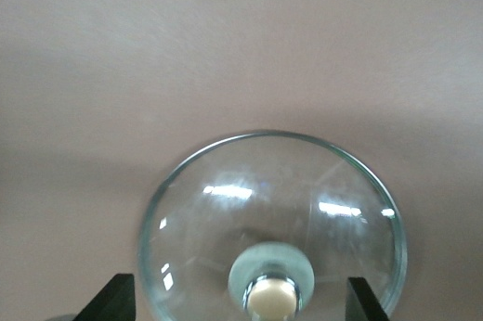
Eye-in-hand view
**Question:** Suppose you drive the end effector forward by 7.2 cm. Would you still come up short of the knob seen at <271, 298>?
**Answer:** Yes

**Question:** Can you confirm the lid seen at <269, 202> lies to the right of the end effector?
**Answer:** Yes

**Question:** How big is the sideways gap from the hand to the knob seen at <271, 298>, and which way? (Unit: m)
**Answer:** right 0.016

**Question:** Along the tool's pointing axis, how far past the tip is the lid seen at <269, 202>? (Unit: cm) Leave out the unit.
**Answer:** 15.2

